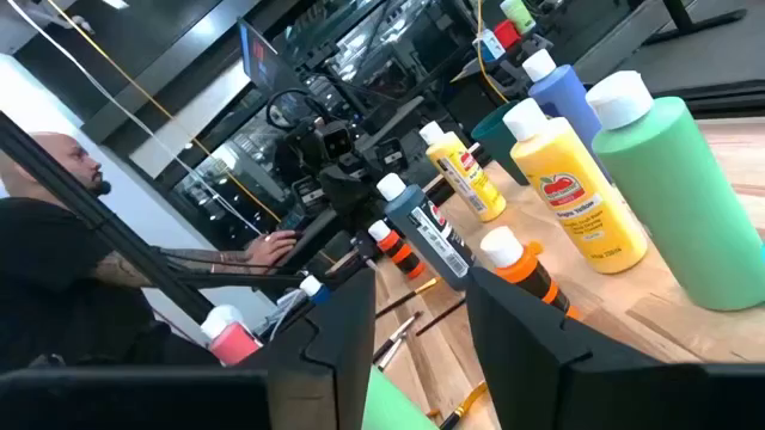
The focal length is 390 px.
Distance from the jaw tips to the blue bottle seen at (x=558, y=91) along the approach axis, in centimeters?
approximately 33cm
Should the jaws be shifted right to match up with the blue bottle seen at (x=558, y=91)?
yes
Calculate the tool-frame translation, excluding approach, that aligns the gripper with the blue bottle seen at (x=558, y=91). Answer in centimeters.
right 16cm, up 4cm
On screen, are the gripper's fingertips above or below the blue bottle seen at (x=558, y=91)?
below
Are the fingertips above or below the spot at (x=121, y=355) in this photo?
above
